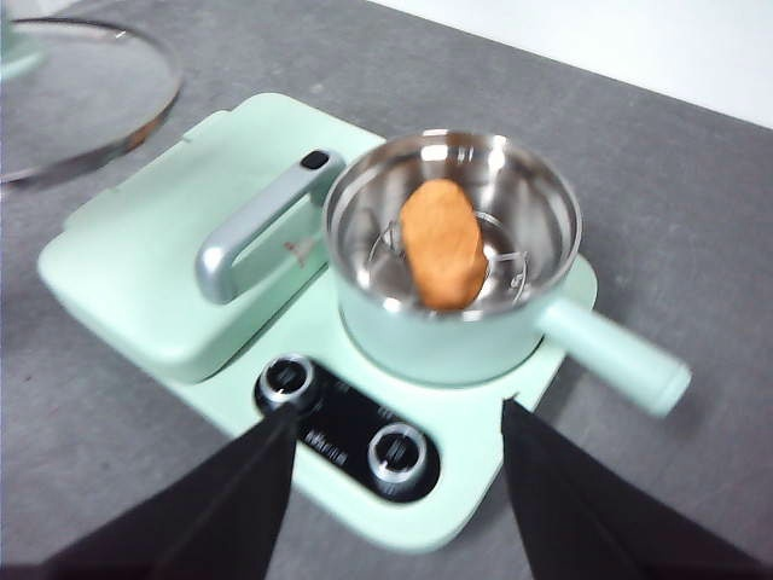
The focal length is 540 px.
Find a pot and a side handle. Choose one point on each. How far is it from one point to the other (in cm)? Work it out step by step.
Pot: pixel (527, 210), depth ≈ 35.2 cm
Side handle: pixel (309, 175), depth ≈ 37.1 cm
Difference in the image plane ≈ 14.6 cm
Depth difference = 37.1 − 35.2 = 1.9 cm
Distance = √(difference in the image plane² + depth difference²) = √(14.6² + 1.9²) = 14.7 cm
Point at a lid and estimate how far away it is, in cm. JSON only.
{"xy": [118, 266], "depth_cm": 38.2}
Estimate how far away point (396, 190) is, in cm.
36.2
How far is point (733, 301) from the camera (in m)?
0.45
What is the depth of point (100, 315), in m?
0.36
